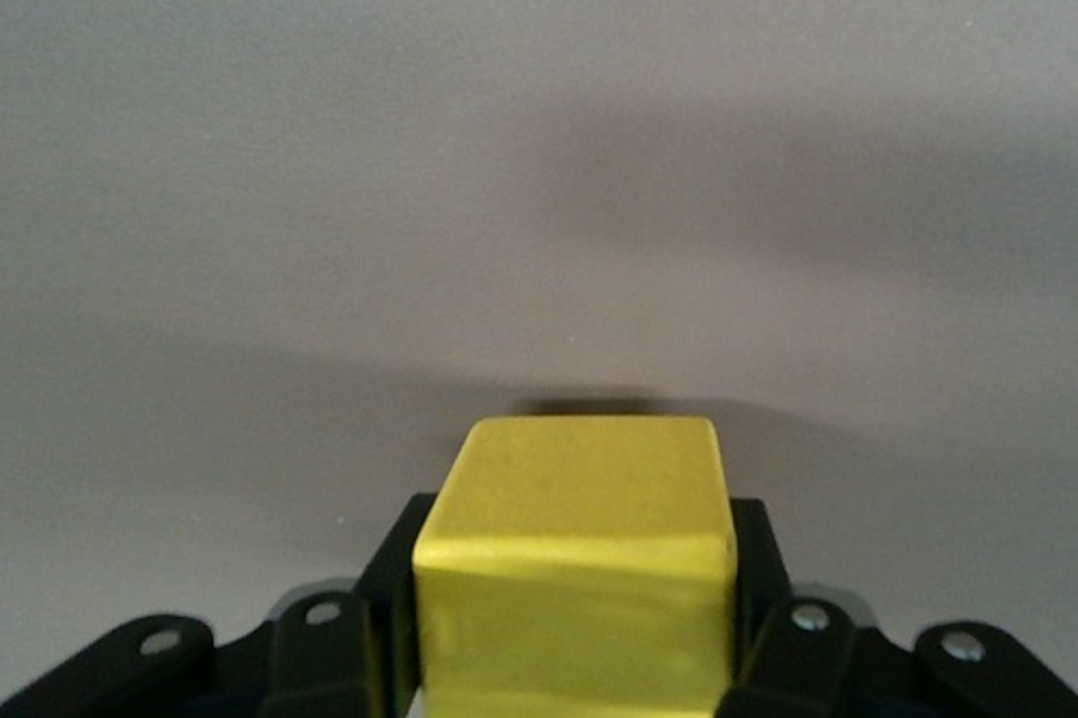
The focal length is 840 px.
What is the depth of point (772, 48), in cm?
15.9
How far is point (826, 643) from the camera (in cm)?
10.8
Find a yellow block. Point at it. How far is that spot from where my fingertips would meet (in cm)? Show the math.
Where the fingertips would meet: at (593, 544), depth ≈ 16.4 cm
Yellow block: at (578, 550), depth ≈ 12.5 cm
Forward = object depth − fingertip depth = 12.5 − 16.4 = -3.9 cm
Right of the fingertips ≈ 0.0 cm
Down from the fingertips ≈ -1.3 cm
Total distance = √(forward² + right² + down²) = √((-3.9)² + 0.0² + (-1.3)²) = 4.1 cm
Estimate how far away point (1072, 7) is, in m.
0.16
